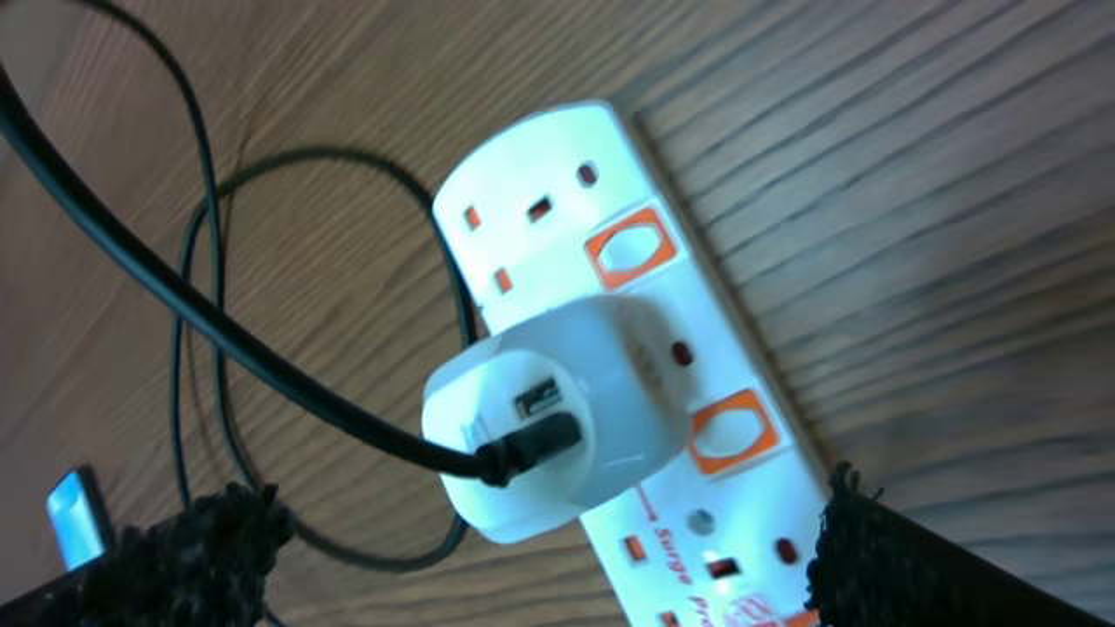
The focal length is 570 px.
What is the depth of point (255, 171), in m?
0.269
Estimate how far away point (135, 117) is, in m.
0.324
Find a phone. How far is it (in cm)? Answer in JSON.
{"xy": [75, 505], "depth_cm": 40.4}
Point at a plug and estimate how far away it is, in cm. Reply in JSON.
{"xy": [551, 399], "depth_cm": 12.7}
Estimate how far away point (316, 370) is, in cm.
26.4
